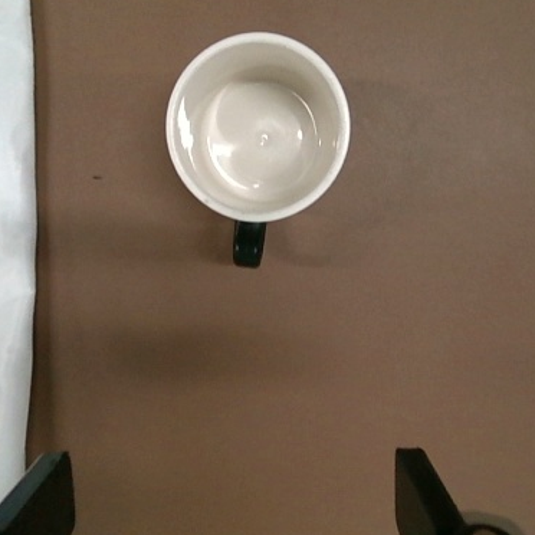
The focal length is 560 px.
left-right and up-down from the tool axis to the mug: 0.4 cm right and 12.6 cm up
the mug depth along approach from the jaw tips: 21.3 cm
